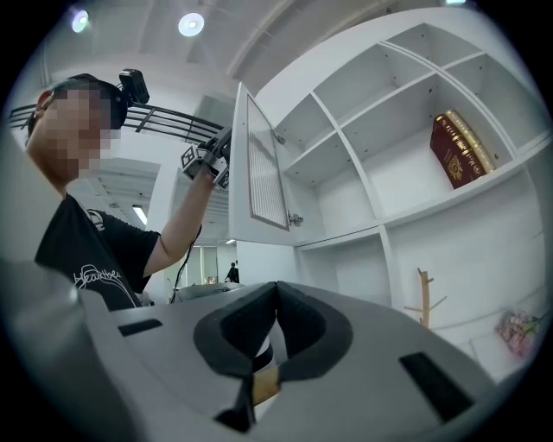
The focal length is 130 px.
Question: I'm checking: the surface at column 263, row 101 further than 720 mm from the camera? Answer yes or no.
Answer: Yes

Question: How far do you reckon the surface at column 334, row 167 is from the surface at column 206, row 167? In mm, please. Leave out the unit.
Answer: 514

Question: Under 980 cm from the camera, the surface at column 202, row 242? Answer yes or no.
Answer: Yes

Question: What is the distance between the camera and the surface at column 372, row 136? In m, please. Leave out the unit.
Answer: 0.362

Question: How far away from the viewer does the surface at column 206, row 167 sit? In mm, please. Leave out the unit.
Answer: 304

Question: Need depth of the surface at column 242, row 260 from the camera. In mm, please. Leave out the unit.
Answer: 1344

